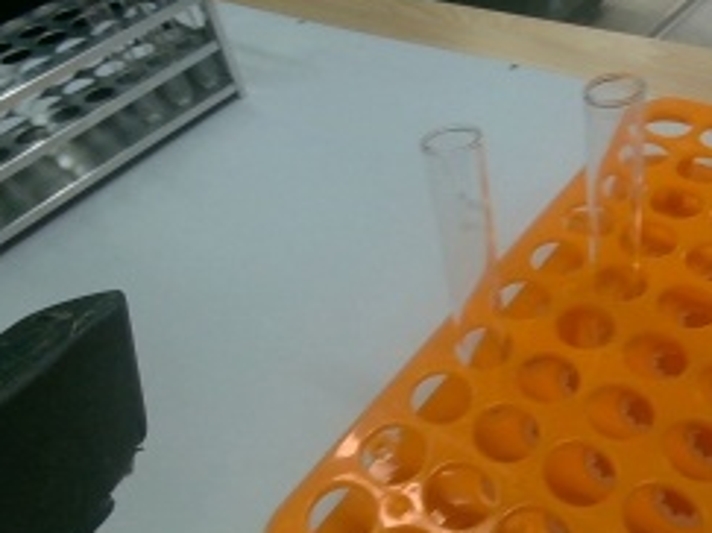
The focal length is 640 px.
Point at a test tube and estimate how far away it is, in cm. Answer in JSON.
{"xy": [610, 89], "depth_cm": 16.3}
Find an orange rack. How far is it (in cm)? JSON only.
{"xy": [555, 513], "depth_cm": 15.9}
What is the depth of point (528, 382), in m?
0.188
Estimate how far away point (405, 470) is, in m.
0.175
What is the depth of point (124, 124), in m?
0.387
